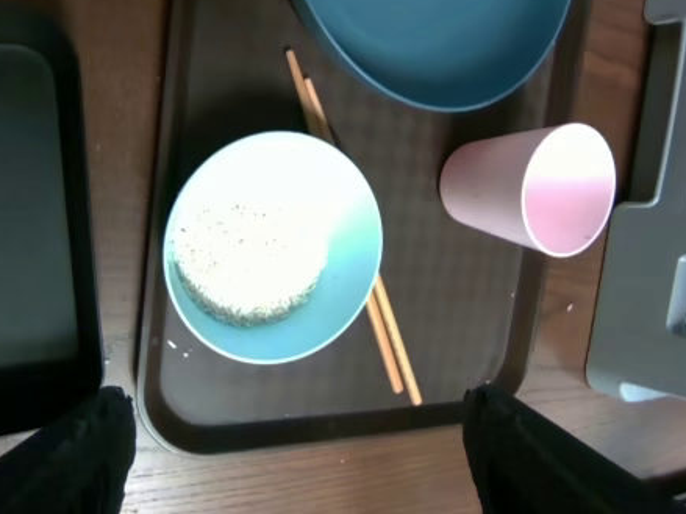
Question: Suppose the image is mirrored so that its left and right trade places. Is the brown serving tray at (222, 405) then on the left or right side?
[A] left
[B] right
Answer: [B]

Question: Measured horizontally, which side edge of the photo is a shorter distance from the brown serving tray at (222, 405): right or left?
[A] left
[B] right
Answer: [A]

